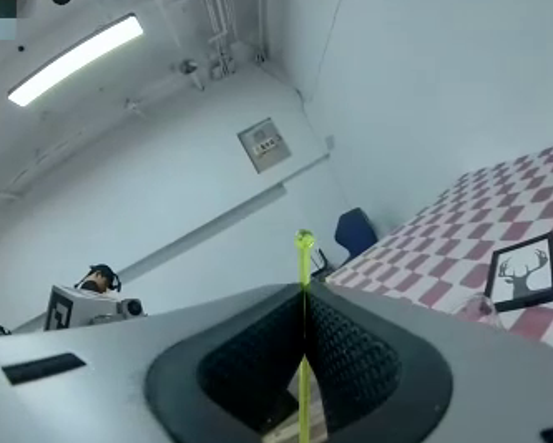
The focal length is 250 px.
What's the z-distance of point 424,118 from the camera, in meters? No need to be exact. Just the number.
1.2
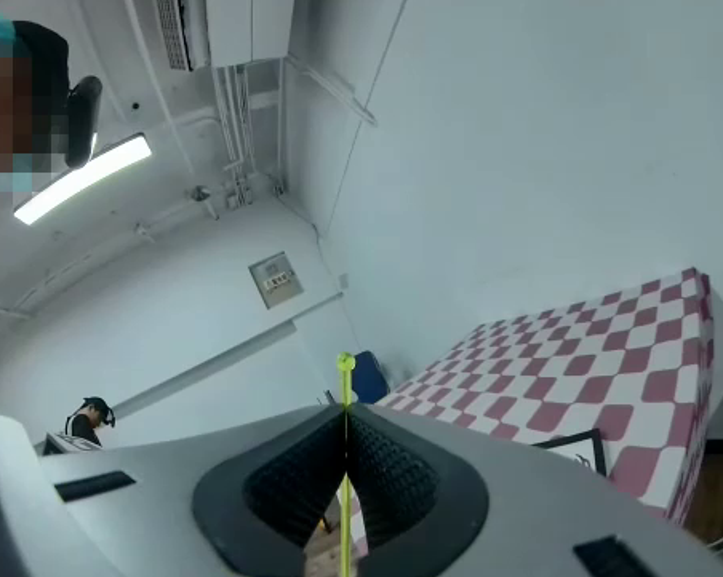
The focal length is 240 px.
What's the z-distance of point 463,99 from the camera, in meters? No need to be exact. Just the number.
0.8
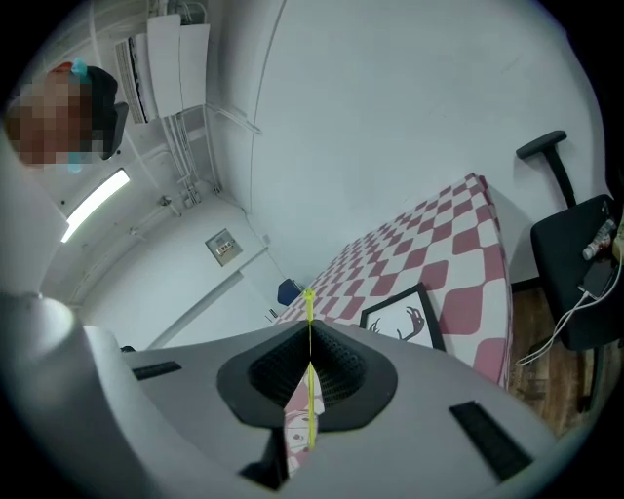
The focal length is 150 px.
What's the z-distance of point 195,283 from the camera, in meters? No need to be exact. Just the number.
2.0
